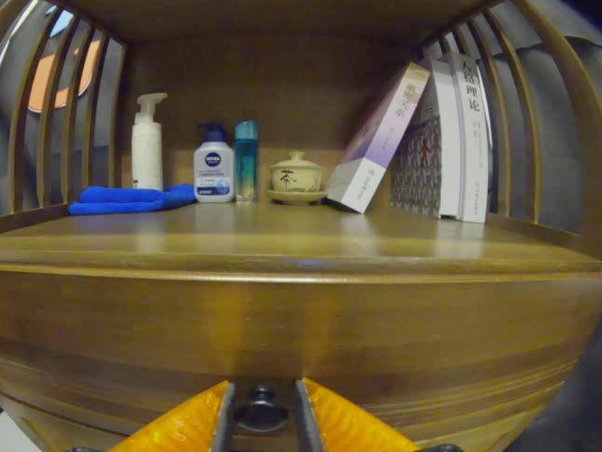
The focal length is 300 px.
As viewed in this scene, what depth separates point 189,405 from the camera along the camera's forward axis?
0.315 feet

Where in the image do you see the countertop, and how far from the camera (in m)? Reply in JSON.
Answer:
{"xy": [271, 247], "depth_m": 0.140}

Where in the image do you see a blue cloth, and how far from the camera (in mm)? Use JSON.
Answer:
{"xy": [127, 198], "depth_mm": 323}

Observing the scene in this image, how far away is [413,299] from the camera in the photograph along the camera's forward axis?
0.12m

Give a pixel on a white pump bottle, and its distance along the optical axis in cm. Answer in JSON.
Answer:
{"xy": [148, 144], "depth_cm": 38.1}

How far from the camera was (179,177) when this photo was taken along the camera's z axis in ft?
1.55

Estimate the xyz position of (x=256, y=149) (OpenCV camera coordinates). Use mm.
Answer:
(-65, -137, 449)

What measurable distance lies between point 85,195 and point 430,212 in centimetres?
44.2

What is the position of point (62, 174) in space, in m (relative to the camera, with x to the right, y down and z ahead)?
(-0.303, -0.091, 0.295)

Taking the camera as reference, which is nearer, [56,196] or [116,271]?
[116,271]

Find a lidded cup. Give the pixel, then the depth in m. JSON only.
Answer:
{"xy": [296, 175], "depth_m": 0.405}

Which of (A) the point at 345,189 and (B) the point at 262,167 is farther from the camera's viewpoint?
(B) the point at 262,167

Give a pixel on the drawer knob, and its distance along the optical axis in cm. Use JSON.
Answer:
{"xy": [261, 411], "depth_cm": 10.5}

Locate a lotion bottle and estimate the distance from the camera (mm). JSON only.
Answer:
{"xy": [212, 165], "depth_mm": 435}

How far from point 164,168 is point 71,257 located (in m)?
0.39

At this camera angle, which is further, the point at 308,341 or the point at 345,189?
the point at 345,189

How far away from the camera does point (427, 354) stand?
0.13m

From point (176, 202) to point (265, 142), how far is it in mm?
191

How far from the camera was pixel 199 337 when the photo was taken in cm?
11.8

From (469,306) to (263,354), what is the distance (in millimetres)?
103

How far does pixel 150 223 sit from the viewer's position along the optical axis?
0.23m

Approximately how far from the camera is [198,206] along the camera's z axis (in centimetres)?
38.7

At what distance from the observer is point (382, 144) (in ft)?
1.08
